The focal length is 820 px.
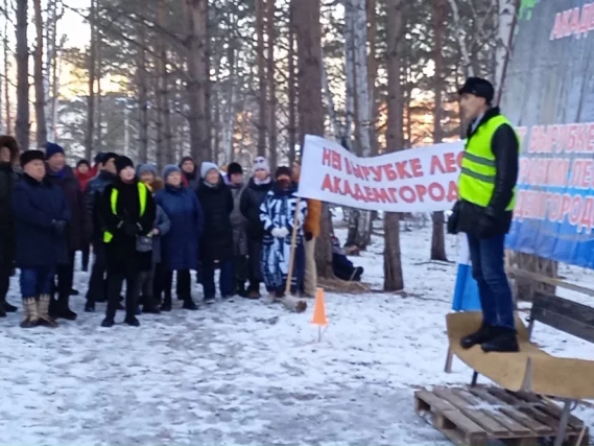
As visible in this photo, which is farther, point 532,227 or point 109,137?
point 109,137

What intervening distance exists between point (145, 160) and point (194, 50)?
17.7 meters

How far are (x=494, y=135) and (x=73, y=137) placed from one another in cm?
4927

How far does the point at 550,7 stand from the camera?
21.9 ft

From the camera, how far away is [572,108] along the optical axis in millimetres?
6196

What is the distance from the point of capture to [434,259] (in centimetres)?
2112

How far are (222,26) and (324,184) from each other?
869 inches

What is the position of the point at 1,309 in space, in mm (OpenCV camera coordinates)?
(-3656, 1072, 10120)

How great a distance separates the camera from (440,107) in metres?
24.2

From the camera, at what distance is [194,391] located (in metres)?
7.04

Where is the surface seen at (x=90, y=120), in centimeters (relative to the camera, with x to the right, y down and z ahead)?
(-805, -399, 3184)

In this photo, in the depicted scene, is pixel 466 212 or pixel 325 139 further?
pixel 325 139

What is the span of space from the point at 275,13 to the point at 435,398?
22.7 metres

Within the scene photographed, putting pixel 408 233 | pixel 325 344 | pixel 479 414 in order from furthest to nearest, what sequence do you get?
pixel 408 233
pixel 325 344
pixel 479 414

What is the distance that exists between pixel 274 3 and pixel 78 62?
1563cm

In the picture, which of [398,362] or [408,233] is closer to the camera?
[398,362]

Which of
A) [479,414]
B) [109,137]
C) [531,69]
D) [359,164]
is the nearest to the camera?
[479,414]

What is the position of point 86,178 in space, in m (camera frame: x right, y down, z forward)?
(-3.69, -0.78, 14.28)

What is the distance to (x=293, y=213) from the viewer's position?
1114 centimetres

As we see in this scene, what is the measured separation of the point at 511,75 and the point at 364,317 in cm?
400

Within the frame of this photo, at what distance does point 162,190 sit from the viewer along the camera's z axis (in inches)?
424

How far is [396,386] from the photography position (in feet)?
23.8

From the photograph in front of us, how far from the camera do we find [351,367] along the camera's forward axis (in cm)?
791
